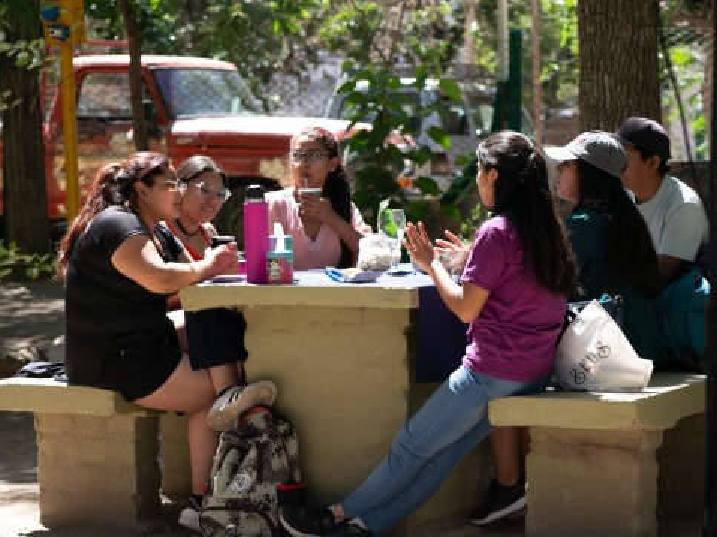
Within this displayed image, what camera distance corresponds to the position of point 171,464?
20.9ft

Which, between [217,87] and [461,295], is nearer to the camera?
[461,295]

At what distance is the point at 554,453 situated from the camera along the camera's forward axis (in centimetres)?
522

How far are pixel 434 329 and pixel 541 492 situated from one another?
684 mm

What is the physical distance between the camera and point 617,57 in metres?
7.81

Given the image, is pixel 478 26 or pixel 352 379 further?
pixel 478 26

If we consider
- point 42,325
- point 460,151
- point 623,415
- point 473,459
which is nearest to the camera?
point 623,415

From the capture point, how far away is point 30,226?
41.9ft

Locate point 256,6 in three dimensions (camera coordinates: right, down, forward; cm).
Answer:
(-115, -296, 1783)

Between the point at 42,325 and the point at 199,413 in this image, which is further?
the point at 42,325

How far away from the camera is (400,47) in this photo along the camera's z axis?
20513 mm

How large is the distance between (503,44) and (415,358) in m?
6.85

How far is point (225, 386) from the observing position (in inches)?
220

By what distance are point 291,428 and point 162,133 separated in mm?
7939

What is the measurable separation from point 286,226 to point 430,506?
160 cm

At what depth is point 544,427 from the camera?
5.19 meters

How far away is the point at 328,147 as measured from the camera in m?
6.72

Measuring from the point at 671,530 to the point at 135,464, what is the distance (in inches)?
76.2

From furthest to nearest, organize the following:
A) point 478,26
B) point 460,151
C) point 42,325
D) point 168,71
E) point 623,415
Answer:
1. point 478,26
2. point 460,151
3. point 168,71
4. point 42,325
5. point 623,415

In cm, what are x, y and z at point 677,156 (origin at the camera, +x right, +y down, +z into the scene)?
(399, -141, 1973)

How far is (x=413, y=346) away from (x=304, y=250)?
4.28 feet

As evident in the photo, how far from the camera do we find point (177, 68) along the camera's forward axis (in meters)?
13.6

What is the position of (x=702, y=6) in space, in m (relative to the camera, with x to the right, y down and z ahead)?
(3.58, -2.73, 16.41)
